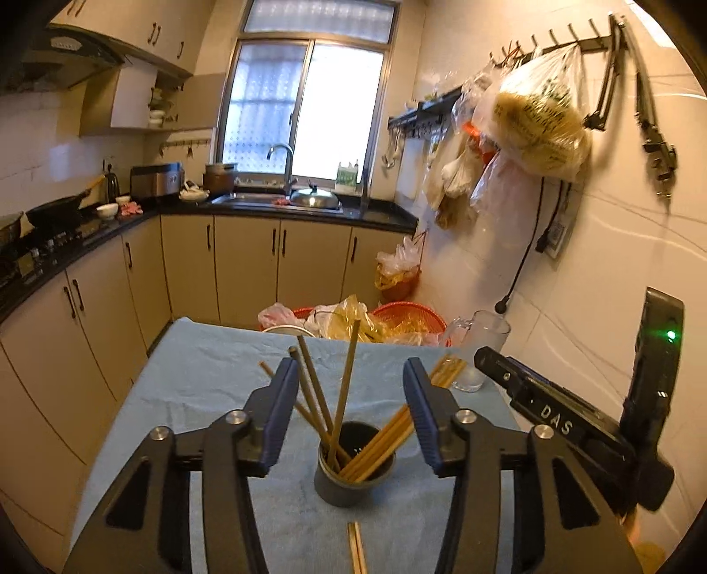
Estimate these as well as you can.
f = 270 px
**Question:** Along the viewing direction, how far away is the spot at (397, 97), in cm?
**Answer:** 146.5 cm

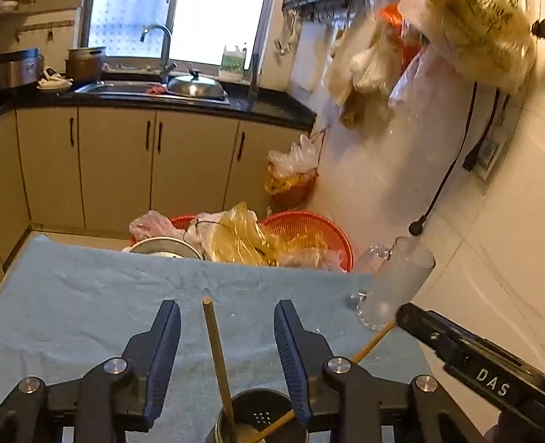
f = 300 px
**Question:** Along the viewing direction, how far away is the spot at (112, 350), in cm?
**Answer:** 30.1 cm

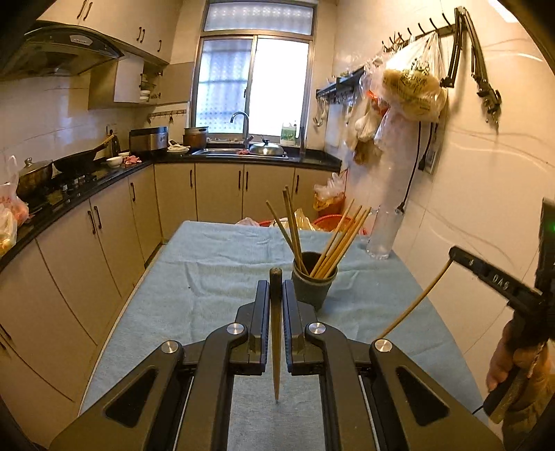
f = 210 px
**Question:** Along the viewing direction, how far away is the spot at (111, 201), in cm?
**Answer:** 90.4 cm

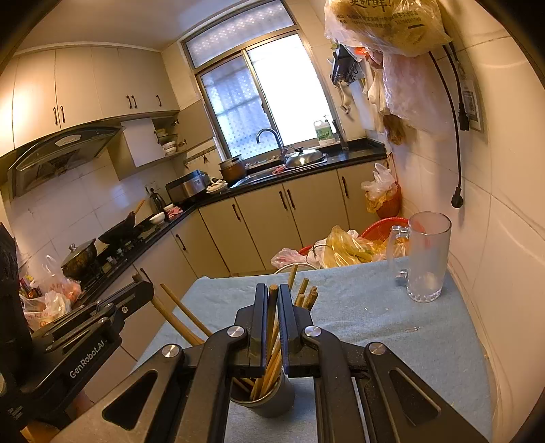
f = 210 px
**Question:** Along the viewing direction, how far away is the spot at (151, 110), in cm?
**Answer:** 131.0 cm

